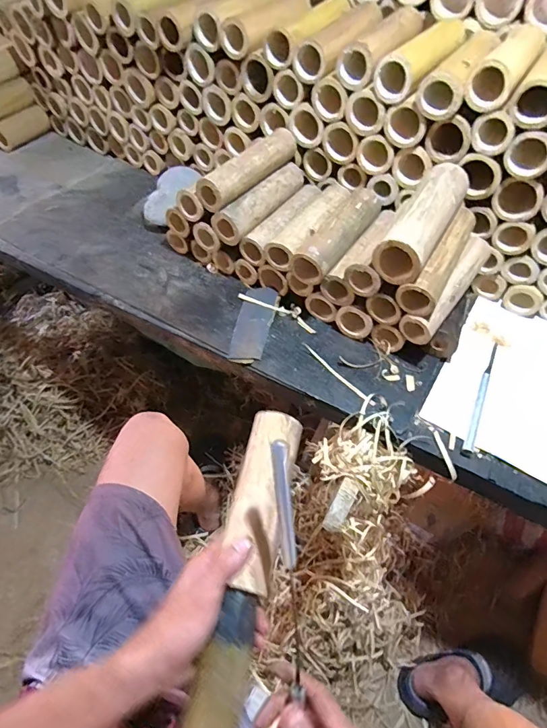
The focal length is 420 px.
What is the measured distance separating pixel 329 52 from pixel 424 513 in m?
0.84

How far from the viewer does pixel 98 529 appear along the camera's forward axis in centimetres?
48.3

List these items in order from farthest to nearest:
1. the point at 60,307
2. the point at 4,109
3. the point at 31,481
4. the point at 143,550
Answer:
the point at 60,307 → the point at 31,481 → the point at 4,109 → the point at 143,550

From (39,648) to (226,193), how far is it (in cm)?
57.9

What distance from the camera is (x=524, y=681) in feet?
2.77

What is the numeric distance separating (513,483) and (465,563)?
582 millimetres

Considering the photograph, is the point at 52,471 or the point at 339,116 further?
the point at 52,471

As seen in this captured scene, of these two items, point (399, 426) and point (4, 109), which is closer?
point (399, 426)

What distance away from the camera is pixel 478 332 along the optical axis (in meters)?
0.61

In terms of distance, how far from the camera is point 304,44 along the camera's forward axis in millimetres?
549

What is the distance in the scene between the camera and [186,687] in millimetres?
365

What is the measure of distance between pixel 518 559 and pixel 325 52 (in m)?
1.05

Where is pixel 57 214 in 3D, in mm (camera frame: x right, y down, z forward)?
(-407, -283, 783)

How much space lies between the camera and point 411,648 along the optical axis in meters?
0.86

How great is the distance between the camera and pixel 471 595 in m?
0.93

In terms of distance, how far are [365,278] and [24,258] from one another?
577 mm

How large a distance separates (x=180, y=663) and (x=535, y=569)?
911mm

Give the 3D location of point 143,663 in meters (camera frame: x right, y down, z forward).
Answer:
(-0.105, 0.243, 0.337)

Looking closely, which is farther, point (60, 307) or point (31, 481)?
point (60, 307)

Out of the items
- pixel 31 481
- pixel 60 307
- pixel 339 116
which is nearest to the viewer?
pixel 339 116

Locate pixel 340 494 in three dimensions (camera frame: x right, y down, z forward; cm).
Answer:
(7.9, 15.3, 48.9)

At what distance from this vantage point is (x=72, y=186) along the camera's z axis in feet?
2.73

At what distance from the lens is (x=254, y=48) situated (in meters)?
0.58
